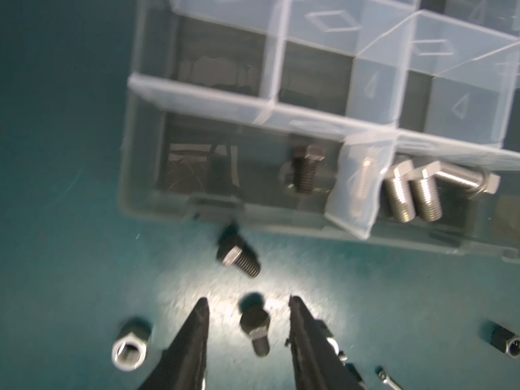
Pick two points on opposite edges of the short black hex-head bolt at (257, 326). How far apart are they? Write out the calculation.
Physical size ≈ 3.4 cm
Edges: (248, 308), (270, 348)
Apparent size = sqrt((270 - 248)^2 + (348 - 308)^2) = 46 px
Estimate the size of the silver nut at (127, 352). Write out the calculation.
Physical size ≈ 2.7 cm
Edges: (120, 369), (136, 335)
Apparent size = sqrt((136 - 120)^2 + (369 - 335)^2) = 38 px
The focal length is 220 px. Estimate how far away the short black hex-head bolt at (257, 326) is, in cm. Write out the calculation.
Depth = focal length * physical size / apparent size = 220 * 3.4 / 46 = 16.3 cm
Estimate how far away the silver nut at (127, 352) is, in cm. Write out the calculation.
Depth = focal length * physical size / apparent size = 220 * 2.7 / 38 = 15.6 cm
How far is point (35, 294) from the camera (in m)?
0.162
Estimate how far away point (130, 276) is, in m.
0.169
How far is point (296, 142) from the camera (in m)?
0.173
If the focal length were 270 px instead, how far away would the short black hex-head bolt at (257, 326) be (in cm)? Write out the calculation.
Depth = focal length * physical size / apparent size = 270 * 3.4 / 46 = 20.0 cm
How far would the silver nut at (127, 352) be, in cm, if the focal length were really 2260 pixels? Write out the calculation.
Depth = focal length * physical size / apparent size = 2260 * 2.7 / 38 = 160.6 cm
